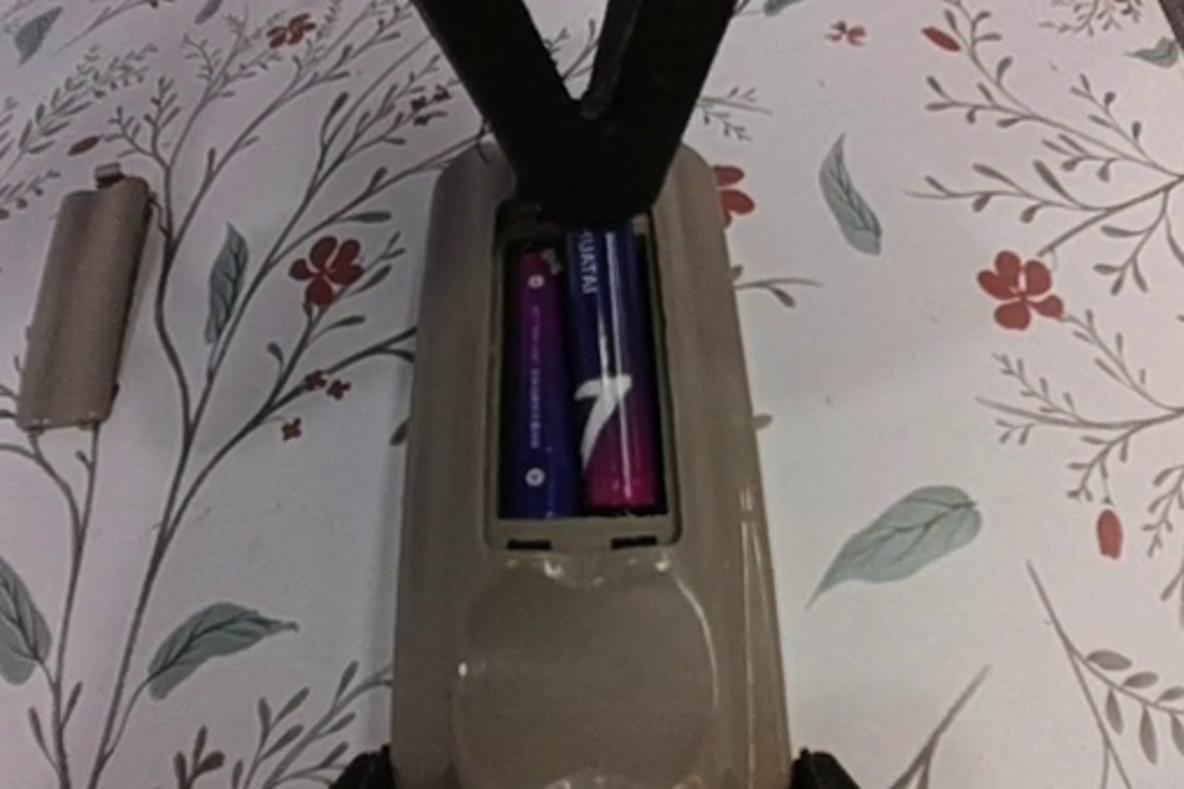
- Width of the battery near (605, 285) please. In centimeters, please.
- 1.0 cm
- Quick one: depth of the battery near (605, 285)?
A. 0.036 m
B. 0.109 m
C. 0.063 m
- B
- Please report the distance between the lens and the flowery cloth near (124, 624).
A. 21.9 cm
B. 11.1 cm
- B
